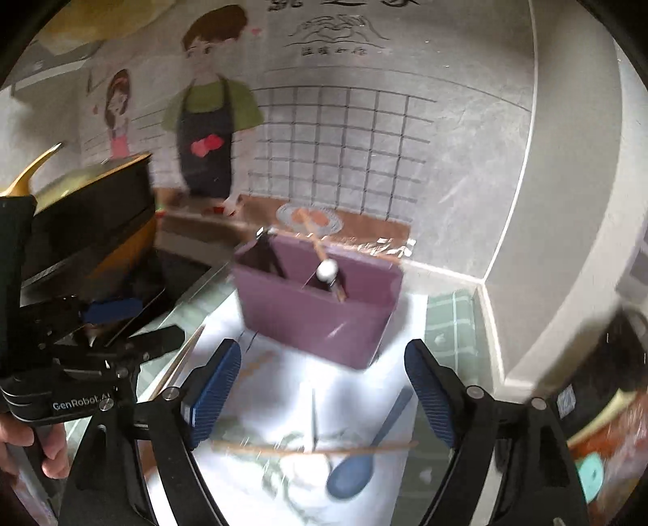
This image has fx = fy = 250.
> Please verify whether the lens is less than 20 centimetres from the spot at x=346, y=211. Reply YES or NO.
NO
> How far does the spot at x=186, y=146 sit from the blue spoon at x=352, y=469? Answer in cm.
Around 58.9 centimetres, point to point.
> Who is nearer to the camera, the spot at x=247, y=475 or the spot at x=378, y=404?
The nearer one is the spot at x=247, y=475.
> At which pixel can you see a white ball-tipped utensil, and how far away, in cm?
x=327, y=270, 27.8 centimetres
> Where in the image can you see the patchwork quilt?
I can't spot any patchwork quilt.
